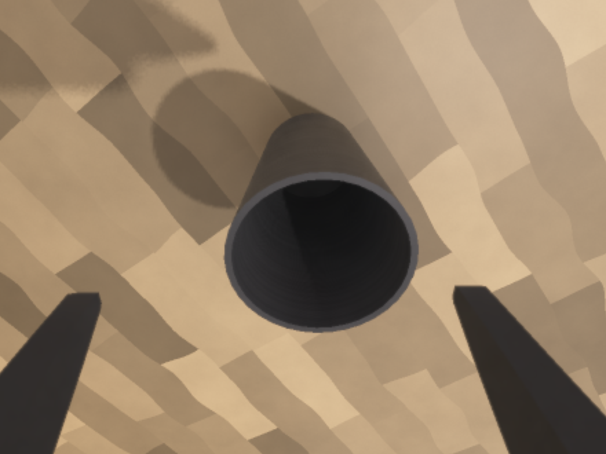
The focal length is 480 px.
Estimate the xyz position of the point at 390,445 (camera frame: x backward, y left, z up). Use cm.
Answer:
(-43.4, -7.6, -19.2)

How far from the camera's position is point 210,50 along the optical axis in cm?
25.9

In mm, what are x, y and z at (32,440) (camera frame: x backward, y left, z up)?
(-80, 46, -36)

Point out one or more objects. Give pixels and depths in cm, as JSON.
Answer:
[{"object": "cup", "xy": [318, 233], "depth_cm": 27.3}]

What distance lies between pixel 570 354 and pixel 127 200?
1.127ft

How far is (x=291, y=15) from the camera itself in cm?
25.2

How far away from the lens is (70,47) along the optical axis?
0.256m

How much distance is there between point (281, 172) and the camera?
18.9cm

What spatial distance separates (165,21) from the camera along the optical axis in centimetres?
25.1

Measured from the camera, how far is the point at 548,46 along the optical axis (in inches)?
10.39

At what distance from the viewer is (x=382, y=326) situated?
36.3 centimetres

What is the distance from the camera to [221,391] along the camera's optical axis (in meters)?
0.396
